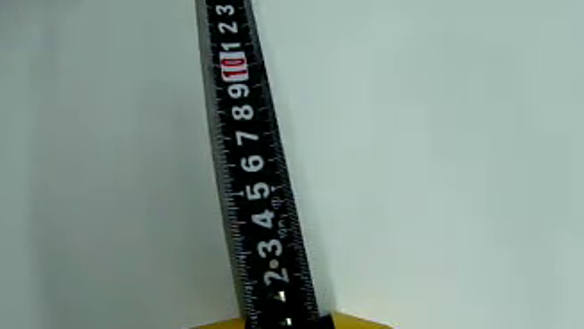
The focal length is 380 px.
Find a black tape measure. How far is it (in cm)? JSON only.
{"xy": [263, 229], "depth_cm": 11.4}
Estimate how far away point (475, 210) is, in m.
0.132
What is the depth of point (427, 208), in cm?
13.3
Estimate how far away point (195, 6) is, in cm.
16.2
